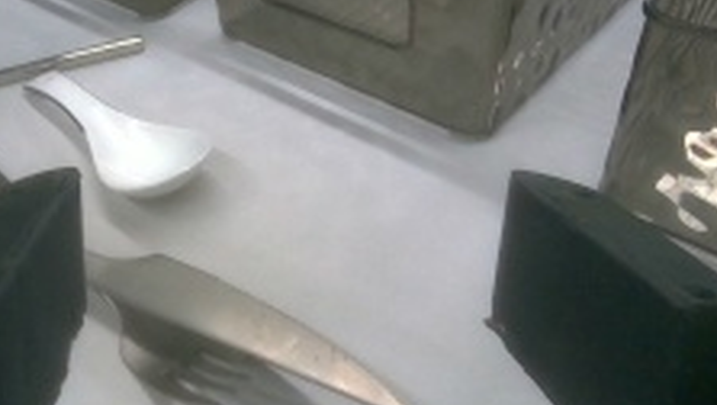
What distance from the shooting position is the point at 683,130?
0.225m

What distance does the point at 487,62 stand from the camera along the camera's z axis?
0.862 ft

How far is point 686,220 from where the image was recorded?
0.796ft

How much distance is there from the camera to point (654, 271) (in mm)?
80

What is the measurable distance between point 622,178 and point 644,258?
17.6 cm

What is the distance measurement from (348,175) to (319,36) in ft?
0.227

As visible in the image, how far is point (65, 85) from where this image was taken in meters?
0.304

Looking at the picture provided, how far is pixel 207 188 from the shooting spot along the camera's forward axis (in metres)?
0.270

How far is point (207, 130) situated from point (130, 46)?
3.19 inches

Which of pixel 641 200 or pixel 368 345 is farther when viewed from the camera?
pixel 641 200

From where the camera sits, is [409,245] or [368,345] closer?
[368,345]

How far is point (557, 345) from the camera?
3.72 inches

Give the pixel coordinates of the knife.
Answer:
(239,326)

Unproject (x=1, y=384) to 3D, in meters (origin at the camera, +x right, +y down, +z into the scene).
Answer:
(-0.035, 0.018, 0.064)

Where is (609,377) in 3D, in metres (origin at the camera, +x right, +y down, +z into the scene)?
(0.027, 0.019, 0.085)

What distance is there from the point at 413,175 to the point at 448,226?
0.093ft

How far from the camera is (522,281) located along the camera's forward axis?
3.97 inches

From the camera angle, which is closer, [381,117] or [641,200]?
[641,200]
